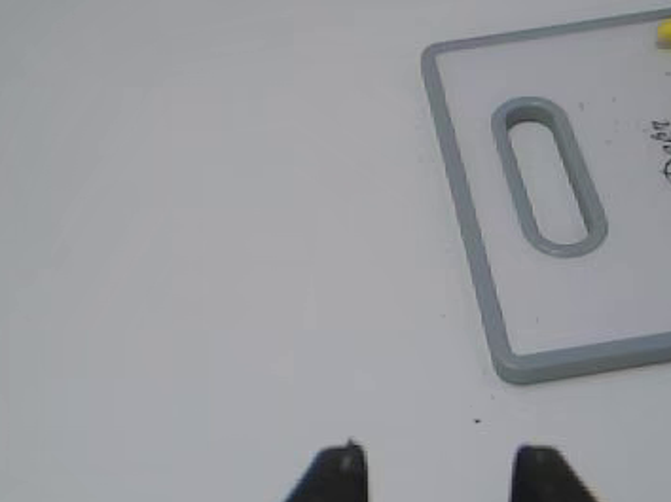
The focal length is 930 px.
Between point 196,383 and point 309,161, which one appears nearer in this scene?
point 196,383

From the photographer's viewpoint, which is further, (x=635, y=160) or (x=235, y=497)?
(x=635, y=160)

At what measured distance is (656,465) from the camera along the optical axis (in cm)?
35.6

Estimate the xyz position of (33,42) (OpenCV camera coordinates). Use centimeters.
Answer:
(-18.3, -12.7, 59.3)

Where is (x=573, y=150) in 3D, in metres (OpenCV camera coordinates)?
(0.120, -0.051, 0.462)

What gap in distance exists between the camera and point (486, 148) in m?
0.474

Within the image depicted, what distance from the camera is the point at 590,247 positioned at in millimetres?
420

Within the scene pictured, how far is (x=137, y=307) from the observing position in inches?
17.49

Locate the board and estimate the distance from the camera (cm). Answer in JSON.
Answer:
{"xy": [463, 129], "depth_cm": 48.6}

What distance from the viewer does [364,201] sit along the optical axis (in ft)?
1.537

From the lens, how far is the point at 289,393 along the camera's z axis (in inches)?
15.82

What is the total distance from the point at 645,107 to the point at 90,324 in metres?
0.298

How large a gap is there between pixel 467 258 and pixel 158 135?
19.2 centimetres

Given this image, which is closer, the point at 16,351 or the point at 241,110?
the point at 16,351

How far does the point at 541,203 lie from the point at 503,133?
50 mm

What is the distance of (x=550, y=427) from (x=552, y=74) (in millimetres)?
216

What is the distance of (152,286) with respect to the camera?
1.482 ft

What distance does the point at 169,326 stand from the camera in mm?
435
